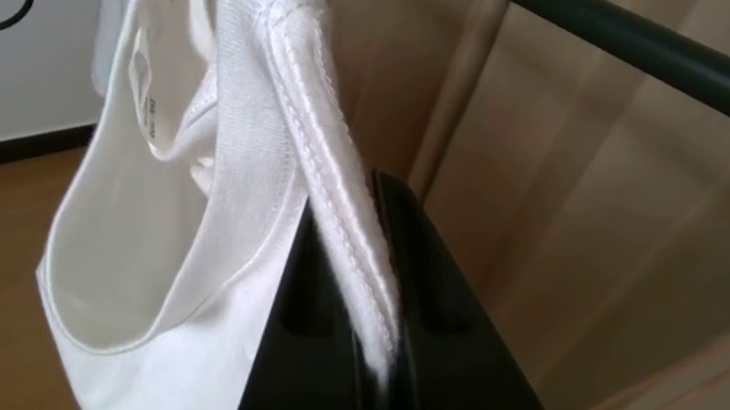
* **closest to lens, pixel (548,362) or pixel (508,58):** Pixel (508,58).
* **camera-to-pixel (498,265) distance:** 79.0 cm.
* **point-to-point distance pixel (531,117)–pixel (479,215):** 19.4 cm.
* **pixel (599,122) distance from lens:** 58.1 cm.
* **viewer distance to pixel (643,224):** 59.4 cm.
